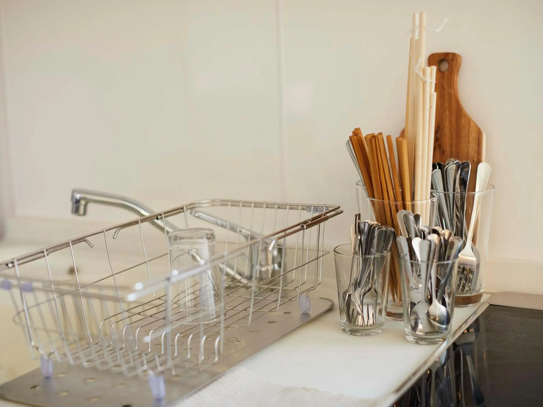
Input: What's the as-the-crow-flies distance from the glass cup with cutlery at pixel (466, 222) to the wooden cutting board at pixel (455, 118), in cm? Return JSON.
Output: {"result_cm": 15.0}
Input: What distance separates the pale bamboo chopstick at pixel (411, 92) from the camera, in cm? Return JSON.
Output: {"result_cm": 116.6}
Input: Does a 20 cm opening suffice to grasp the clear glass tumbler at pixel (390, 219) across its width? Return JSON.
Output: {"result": true}
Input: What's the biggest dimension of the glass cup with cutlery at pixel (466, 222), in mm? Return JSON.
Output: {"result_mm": 192}
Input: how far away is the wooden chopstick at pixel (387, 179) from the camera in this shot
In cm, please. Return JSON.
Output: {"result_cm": 114.5}
